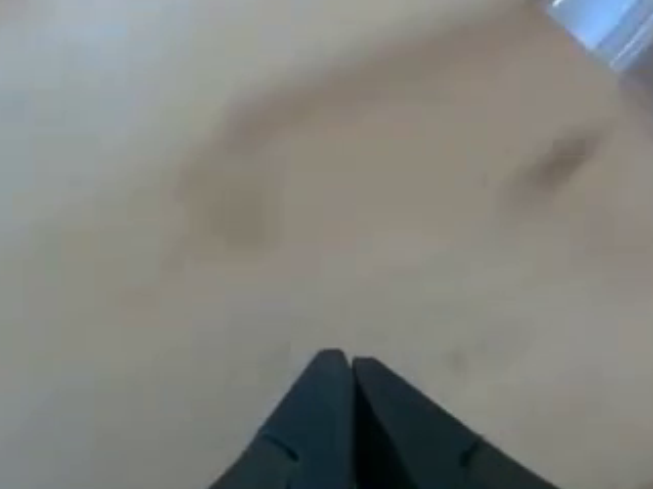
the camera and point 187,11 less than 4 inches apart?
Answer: no
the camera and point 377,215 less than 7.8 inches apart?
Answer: yes
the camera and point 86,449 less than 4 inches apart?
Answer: no
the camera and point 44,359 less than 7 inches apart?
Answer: yes
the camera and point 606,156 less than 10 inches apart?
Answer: yes
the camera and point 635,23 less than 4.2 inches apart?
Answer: no
